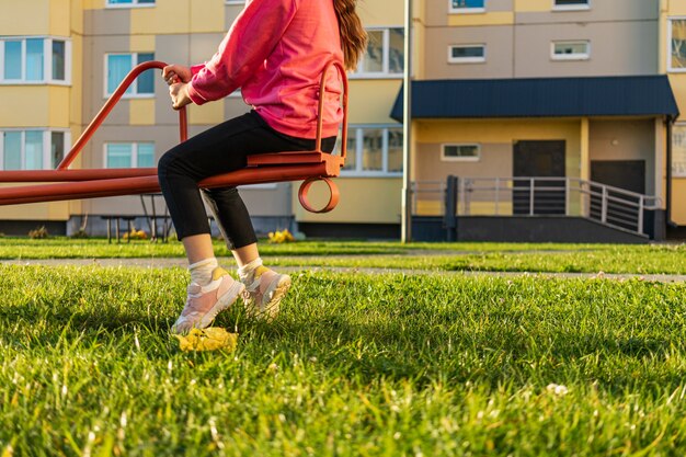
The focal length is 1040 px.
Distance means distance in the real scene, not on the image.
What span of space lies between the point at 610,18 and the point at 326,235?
9779 millimetres

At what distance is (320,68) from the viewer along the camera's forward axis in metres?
4.54

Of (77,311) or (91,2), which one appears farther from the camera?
(91,2)

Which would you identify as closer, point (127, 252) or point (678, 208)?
point (127, 252)

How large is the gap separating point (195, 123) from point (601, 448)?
1103 inches

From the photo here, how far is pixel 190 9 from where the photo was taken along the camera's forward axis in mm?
29734

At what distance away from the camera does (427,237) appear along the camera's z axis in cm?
2606

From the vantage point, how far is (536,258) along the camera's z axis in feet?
39.8

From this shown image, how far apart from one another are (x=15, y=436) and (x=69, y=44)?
2866 cm

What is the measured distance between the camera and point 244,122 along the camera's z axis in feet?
14.7

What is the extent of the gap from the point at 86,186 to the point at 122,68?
2645cm

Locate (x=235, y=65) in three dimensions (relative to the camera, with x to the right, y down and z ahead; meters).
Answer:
(-0.46, -0.70, 4.46)

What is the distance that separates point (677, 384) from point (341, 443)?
1493 mm

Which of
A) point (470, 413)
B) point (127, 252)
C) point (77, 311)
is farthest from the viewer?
point (127, 252)

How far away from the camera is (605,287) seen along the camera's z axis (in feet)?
22.4

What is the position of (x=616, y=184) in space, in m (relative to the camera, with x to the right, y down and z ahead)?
(7.44, -1.19, 28.28)

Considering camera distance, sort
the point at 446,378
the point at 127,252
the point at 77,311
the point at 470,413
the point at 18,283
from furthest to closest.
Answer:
1. the point at 127,252
2. the point at 18,283
3. the point at 77,311
4. the point at 446,378
5. the point at 470,413

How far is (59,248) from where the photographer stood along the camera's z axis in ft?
48.2

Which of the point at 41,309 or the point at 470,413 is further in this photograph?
the point at 41,309

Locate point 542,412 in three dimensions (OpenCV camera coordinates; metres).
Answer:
(0.50, 0.46, 2.59)

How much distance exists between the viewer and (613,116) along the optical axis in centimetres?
2680

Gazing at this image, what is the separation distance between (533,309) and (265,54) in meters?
1.95

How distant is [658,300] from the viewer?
5.88 metres
